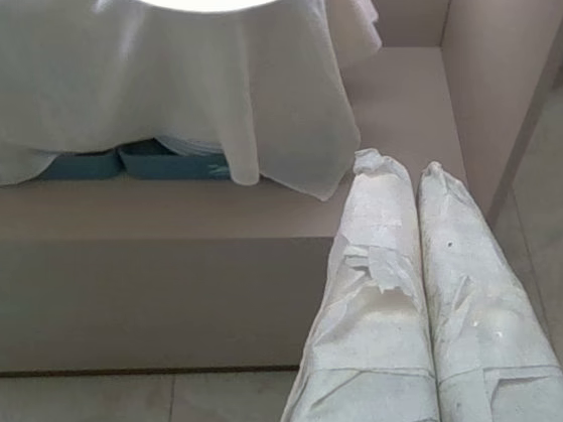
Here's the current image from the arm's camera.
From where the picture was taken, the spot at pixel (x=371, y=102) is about 90.7 cm away.
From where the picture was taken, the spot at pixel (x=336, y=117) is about 73.5 cm away.
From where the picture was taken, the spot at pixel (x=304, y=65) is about 68.1 cm away.
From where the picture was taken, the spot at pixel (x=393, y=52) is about 97.2 cm away.
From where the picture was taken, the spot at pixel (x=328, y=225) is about 77.5 cm away.
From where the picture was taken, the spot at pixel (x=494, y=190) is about 69.9 cm away.
